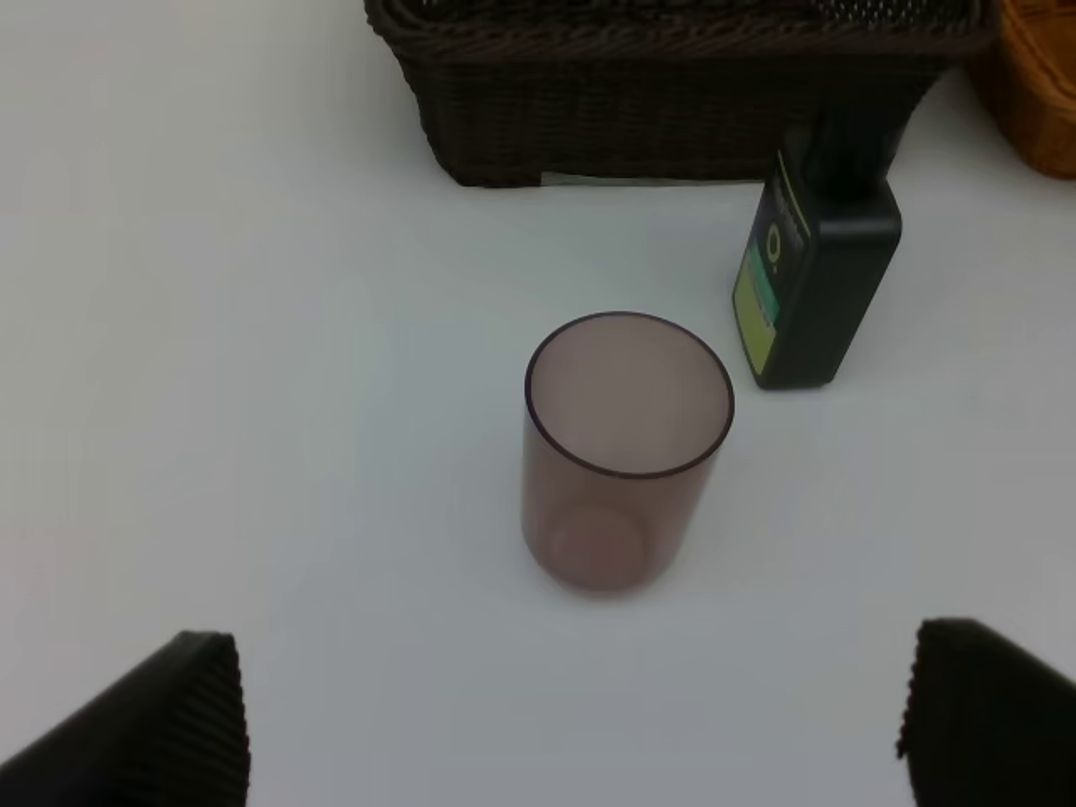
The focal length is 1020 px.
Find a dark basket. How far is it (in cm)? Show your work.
Location: (532, 88)
Opposite edges: (416, 93), (923, 93)
Span in pixels = 923 - 416 = 507 px
True span ≈ 24.7 cm
Distance = focal length * true span / span in pixels = 1020 * 24.7 / 507 = 49.7 cm
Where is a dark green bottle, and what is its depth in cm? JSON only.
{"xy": [824, 242], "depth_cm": 39.3}
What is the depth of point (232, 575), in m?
0.399
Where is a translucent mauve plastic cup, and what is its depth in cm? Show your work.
Location: (629, 395)
Opposite edges: (626, 587), (631, 313)
Span in pixels = sqrt((631 - 626)^2 + (587 - 313)^2) = 274 px
True span ≈ 10.7 cm
Distance = focal length * true span / span in pixels = 1020 * 10.7 / 274 = 39.8 cm
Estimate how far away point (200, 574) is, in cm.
39.8
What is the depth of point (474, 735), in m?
0.365
